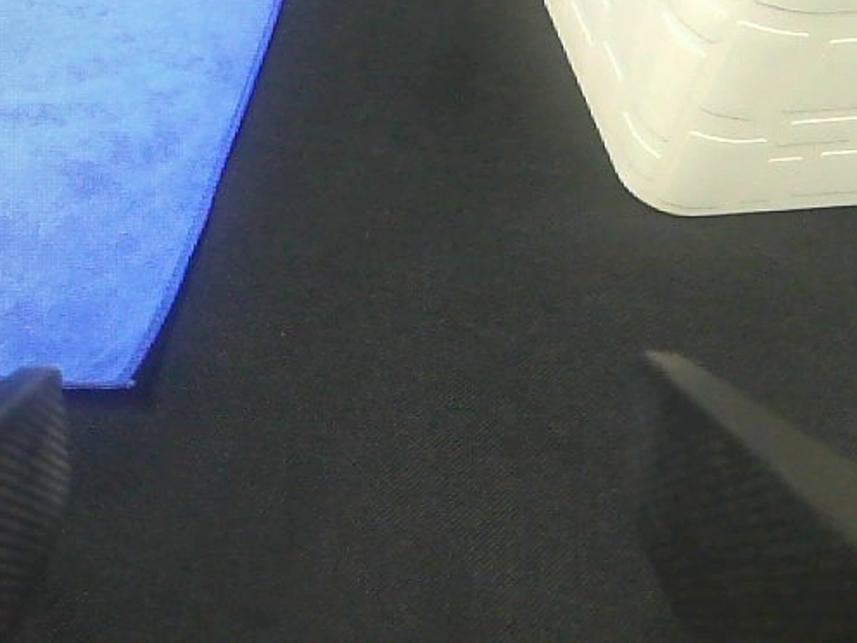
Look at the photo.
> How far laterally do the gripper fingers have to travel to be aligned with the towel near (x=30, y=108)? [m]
Looks like 0.149 m left.
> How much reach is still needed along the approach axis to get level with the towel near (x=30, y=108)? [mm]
326 mm along the approach axis.
